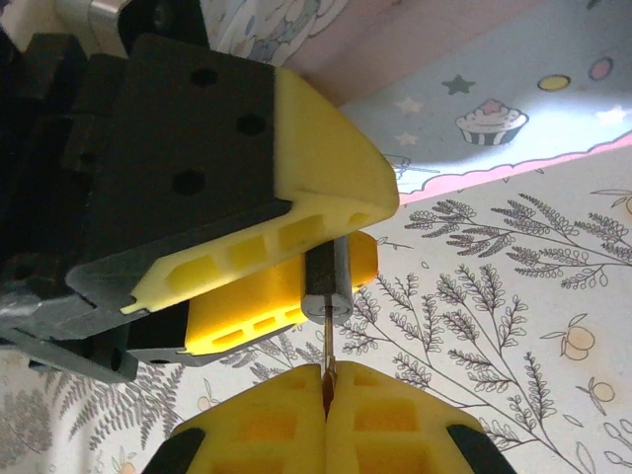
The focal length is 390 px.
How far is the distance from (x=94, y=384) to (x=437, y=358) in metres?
0.227

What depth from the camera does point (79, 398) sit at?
261 mm

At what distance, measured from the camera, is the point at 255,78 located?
8.1cm

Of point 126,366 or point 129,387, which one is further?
point 129,387

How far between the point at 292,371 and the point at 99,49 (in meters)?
0.109

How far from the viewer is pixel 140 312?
0.079 meters

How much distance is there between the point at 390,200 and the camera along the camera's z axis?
0.090 metres

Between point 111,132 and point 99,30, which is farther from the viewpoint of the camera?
point 99,30

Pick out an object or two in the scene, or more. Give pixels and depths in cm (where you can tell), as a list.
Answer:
- pale tin box (513,89)
- key (329,341)
- floral worktop (513,296): 16.8 cm
- padlock (328,281): 9.4 cm

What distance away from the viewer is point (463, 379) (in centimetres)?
16.7

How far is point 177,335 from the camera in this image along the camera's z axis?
10.8cm

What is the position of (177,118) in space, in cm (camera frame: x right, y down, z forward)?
(-2.8, -2.3, 7.5)

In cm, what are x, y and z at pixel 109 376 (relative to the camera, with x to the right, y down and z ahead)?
(-5.9, 4.0, 10.8)

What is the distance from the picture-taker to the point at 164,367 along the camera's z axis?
0.238m

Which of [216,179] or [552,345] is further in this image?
[552,345]

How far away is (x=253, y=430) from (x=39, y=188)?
2.47 inches

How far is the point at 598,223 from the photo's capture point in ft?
0.530

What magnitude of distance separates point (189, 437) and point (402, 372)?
13.5 cm
